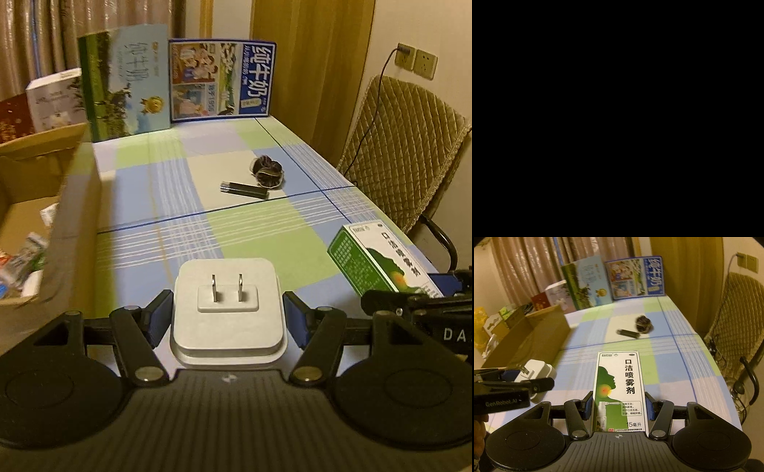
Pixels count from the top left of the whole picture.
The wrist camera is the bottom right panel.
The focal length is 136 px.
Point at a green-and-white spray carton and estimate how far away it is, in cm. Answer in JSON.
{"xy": [619, 390], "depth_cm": 12.9}
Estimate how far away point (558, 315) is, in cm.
44.6
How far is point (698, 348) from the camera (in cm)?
34.4
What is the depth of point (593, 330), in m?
0.51
